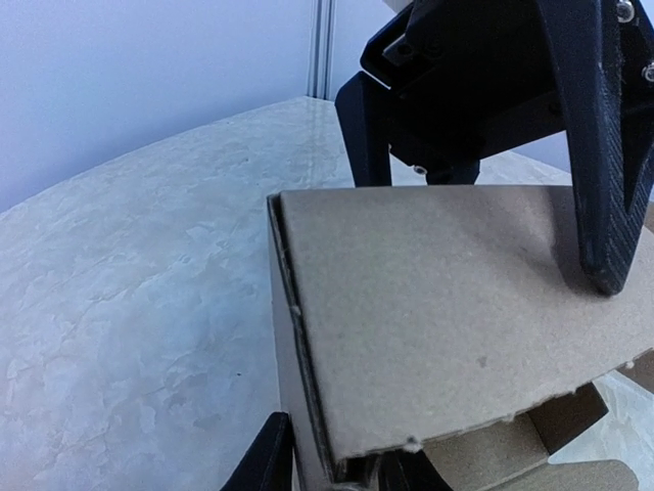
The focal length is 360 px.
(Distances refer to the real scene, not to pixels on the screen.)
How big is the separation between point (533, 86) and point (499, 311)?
8.5 cm

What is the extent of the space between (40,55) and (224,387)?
1.173 ft

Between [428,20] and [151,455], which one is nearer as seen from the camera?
[428,20]

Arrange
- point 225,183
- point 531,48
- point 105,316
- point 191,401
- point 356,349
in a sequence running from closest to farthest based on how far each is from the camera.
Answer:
point 356,349, point 531,48, point 191,401, point 105,316, point 225,183

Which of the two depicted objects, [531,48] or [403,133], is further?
[403,133]

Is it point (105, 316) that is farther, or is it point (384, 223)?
point (105, 316)

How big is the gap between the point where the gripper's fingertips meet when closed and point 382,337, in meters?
0.05

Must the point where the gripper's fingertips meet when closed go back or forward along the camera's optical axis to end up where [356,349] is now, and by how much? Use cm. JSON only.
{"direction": "back", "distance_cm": 3.6}

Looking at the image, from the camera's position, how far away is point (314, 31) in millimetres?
580

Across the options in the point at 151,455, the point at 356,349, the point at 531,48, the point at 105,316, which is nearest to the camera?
the point at 356,349

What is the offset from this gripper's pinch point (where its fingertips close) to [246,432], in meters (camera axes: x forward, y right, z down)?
(0.039, -0.035, 0.026)

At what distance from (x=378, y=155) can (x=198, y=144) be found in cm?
32.9

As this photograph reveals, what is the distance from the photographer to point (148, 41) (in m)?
0.34

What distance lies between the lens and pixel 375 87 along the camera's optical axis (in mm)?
123

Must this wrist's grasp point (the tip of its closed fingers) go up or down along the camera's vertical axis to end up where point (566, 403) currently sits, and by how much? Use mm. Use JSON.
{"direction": "down", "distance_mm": 19}

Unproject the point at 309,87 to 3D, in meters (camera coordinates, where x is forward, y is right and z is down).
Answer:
(0.639, -0.036, -0.300)

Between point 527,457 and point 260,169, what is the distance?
312 millimetres

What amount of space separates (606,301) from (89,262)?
0.27 metres

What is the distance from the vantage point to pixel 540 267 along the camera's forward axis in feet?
0.23

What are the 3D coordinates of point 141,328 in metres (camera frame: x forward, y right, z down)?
(0.171, -0.099, 0.044)

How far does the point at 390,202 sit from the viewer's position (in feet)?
0.26

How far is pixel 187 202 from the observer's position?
0.28 meters

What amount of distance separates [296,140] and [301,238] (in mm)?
356

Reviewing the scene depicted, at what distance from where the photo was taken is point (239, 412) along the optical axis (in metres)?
0.14

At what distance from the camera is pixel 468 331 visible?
6.0 cm

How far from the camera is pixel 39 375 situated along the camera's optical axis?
0.14 meters

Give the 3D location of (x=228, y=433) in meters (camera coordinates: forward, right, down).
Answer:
(0.132, -0.041, 0.077)
